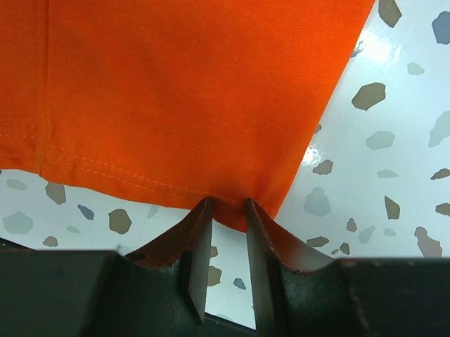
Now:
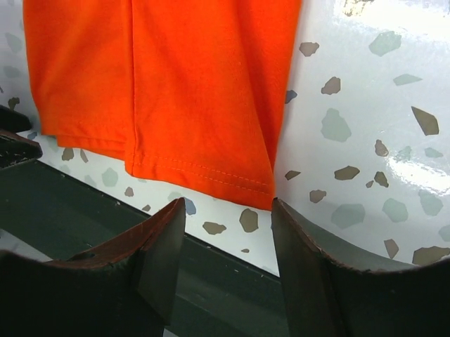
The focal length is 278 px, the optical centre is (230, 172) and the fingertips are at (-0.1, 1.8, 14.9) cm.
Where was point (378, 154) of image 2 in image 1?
[348, 229]
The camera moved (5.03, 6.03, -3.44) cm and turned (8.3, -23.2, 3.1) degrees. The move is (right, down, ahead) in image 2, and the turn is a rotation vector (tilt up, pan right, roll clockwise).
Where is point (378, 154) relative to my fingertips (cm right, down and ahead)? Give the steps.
Match in image 1: (348, 229)
Lens distortion: small
Corrected for the turn = (348, 229) rotated by (-8.3, 23.2, -3.1) degrees = (538, 288)
Shift in x = 538 − 378 = 160 px
Pixels from centre = 538 − 230 = 308 px
Depth = (focal length × move right − pixels from centre × move ahead) / shift = (278 × 5.03 − 308 × (-3.44)) / 160 = (1398.34 − (-1059.52)) / 160 = 2457.86 / 160 = 15.4 cm
Right of the camera = (x − centre x) × depth / focal length = (378 − 230) × 15.4 / 278 = 8.2 cm
Down from the camera = (y − centre y) × depth / focal length = (154 − 172) × 15.4 / 278 = -1.0 cm
Offset = (right, down, depth) − fingertips = (8.2, -1.0, 15.4) − (-0.1, 1.8, 14.9) = (8.3, -2.8, 0.5) cm
If I closed now, would that point be between the fingertips? no
